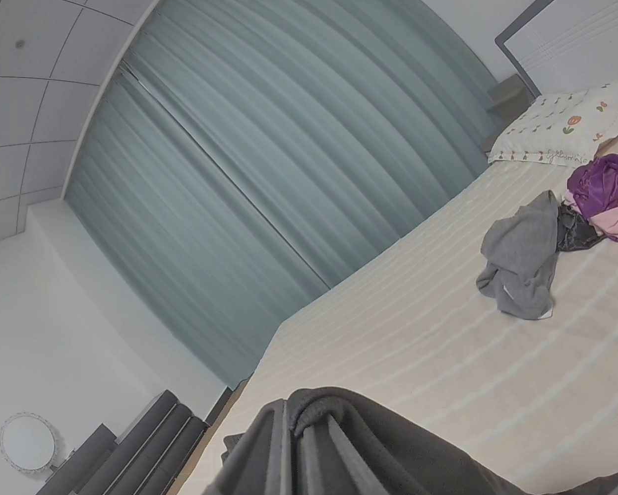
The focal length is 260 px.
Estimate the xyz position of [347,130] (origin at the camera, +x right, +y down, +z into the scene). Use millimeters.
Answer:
(240, -705, 1490)

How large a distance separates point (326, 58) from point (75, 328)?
306.3cm

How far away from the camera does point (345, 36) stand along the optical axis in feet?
4.33

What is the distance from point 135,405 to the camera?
1823 millimetres

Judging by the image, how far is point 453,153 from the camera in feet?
4.60

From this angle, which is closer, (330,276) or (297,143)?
(297,143)

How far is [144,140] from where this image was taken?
1.76 m

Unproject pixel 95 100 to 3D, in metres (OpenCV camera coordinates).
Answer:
(-1.873, -1.384, 1.687)

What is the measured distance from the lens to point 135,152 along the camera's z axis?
1811mm

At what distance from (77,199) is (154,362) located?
1929 millimetres

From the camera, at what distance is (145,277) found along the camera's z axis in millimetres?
2173

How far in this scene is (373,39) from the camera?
1.30 m

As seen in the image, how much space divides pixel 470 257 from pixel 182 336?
252.7cm

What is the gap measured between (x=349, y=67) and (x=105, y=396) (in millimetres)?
3203

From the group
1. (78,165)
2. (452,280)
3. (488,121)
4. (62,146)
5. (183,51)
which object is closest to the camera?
(452,280)

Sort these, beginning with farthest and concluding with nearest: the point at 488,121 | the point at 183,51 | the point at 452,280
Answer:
the point at 183,51 → the point at 488,121 → the point at 452,280

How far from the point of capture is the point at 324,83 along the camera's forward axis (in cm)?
143.2

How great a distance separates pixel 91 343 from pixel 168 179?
1754 mm

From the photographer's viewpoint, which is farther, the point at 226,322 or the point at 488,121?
the point at 226,322

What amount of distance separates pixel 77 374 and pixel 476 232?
9.800 ft

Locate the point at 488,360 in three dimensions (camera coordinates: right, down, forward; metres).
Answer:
(0.316, 0.188, 0.372)

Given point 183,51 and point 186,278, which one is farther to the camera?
point 186,278

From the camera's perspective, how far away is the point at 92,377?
1.68 meters
